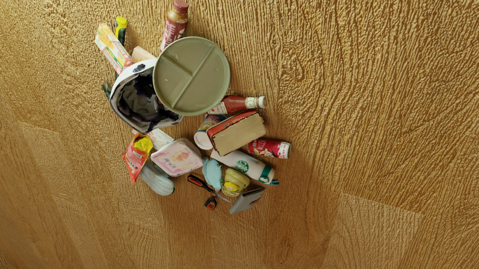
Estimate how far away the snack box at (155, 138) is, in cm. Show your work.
Opposite edges: (132, 131), (174, 140)
Real size parallel to the image plane ≈ 16.3 cm
Apparent size = √((174 − 132)² + (140 − 131)²) = 43 px
Focal length ≈ 340 px
Distance from the camera = focal length × real size / apparent size = 340 × 16.3 / 43 = 128.9 cm
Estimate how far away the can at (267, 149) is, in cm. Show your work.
Opposite edges: (248, 144), (290, 151)
Real size parallel to the image plane ≈ 13.7 cm
Apparent size = √((290 − 248)² + (151 − 144)²) = 43 px
Distance from the camera = focal length × real size / apparent size = 340 × 13.7 / 43 = 108.3 cm
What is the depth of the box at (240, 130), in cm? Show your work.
Opposite edges: (211, 144), (262, 118)
Real size parallel to the image plane ≈ 17.5 cm
Apparent size = √((262 − 211)² + (144 − 118)²) = 57 px
Distance from the camera = focal length × real size / apparent size = 340 × 17.5 / 57 = 104.4 cm
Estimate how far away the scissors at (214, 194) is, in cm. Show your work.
Opposite edges: (192, 174), (229, 202)
Real size parallel to the image plane ≈ 18.7 cm
Apparent size = √((229 − 192)² + (202 − 174)²) = 46 px
Distance from the camera = focal length × real size / apparent size = 340 × 18.7 / 46 = 138.2 cm
